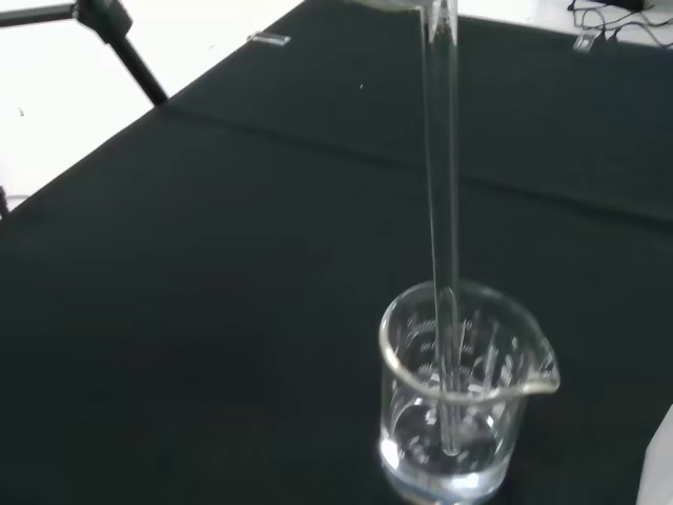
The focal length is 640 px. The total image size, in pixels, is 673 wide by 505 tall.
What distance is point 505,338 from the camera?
0.962 feet

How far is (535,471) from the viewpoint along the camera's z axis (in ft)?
1.07

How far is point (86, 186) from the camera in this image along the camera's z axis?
52.2cm

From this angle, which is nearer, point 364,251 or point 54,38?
point 364,251

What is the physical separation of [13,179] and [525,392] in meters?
1.90

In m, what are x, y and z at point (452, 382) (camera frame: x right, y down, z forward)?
(0.058, 0.066, 0.330)

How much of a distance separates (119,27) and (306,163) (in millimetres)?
227

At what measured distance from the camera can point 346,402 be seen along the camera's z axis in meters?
0.36

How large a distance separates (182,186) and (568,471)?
0.35 metres

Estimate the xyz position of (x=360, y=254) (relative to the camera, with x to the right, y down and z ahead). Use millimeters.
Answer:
(15, 1, 455)

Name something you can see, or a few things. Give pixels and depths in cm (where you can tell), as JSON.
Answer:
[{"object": "black tripod leg", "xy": [117, 43], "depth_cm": 60.7}, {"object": "glass rod", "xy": [441, 210]}]

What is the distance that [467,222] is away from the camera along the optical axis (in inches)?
18.91

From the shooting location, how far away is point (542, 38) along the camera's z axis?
0.73 metres

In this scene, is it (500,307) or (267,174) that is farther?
(267,174)

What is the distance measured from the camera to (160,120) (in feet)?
1.97

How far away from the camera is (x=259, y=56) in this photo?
70.5cm

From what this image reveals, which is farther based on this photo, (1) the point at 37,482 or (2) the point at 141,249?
(2) the point at 141,249

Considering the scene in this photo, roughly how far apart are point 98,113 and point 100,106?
4.0cm
